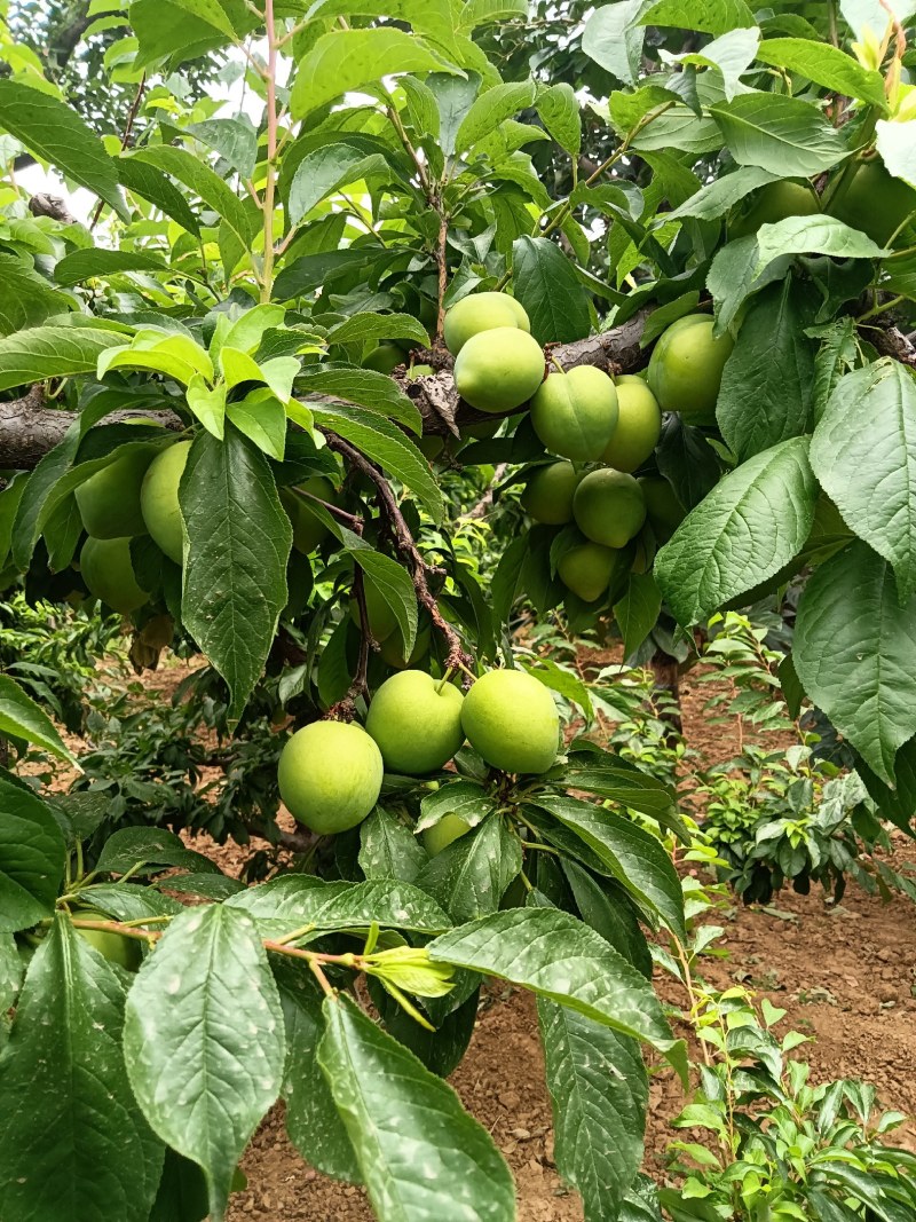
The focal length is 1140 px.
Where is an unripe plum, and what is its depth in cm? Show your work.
Location: (330, 777)
Opposite edges: (322, 835), (339, 722)
Apparent size = √((339 - 322)² + (835 - 722)²) = 114 px
True size ≈ 4.6 cm
Distance from the camera = focal length · true size / apparent size = 1140 · 4.6 / 114 = 46.0 cm
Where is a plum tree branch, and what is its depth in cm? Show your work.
Location: (405, 548)
Opposite edges: (334, 433), (467, 668)
Apparent size = √((467 - 334)² + (668 - 433)²) = 270 px
True size ≈ 11.9 cm
Distance from the camera = focal length · true size / apparent size = 1140 · 11.9 / 270 = 50.2 cm
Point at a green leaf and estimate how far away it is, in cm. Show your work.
Location: (233, 558)
Opposite edges: (227, 427), (239, 714)
Apparent size = √((239 - 227)² + (714 - 427)²) = 287 px
True size ≈ 9.9 cm
Distance from the camera = focal length · true size / apparent size = 1140 · 9.9 / 287 = 39.3 cm
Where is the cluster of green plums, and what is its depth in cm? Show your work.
Location: (416, 743)
Opposite edges: (281, 787), (552, 701)
Apparent size = √((552 - 281)² + (787 - 701)²) = 284 px
True size ≈ 11.7 cm
Distance from the camera = focal length · true size / apparent size = 1140 · 11.7 / 284 = 47.0 cm
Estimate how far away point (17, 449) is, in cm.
48.2
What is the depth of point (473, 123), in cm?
55.0
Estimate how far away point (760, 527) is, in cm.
41.9
